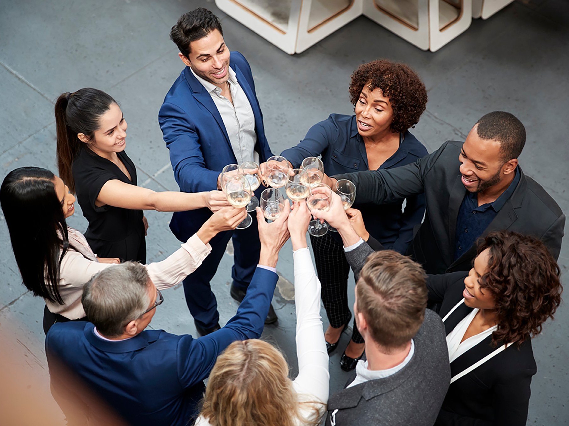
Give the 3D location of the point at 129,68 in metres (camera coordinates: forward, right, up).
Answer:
(5.03, -1.45, 1.35)

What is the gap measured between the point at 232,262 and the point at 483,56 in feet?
10.8

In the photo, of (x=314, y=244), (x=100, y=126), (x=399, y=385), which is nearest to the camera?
(x=399, y=385)

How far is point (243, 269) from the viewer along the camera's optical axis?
3.48m

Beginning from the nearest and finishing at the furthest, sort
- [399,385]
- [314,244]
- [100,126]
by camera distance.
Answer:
[399,385] < [100,126] < [314,244]

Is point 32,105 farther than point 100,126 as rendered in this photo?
Yes

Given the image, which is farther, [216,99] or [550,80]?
[550,80]

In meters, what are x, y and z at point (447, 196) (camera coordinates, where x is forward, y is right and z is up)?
(2.56, 0.78, 0.08)

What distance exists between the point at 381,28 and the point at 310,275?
4.08 metres

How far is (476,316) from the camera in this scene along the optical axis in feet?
6.89

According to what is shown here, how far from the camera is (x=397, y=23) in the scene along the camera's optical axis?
212 inches

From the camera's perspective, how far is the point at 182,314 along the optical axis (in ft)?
11.8

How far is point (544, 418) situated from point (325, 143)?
2090 millimetres

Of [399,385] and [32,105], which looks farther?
[32,105]

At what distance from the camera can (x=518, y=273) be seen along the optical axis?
1898 mm

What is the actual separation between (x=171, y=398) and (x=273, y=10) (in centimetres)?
433

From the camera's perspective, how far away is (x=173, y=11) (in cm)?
549

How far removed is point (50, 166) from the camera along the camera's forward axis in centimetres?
426

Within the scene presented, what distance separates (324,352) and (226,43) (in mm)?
4012

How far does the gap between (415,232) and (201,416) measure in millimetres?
1546

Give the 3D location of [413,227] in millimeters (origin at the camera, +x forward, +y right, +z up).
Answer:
(2875, 689, -78)

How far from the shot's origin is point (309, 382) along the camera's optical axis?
6.09 ft

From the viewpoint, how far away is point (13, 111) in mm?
4692
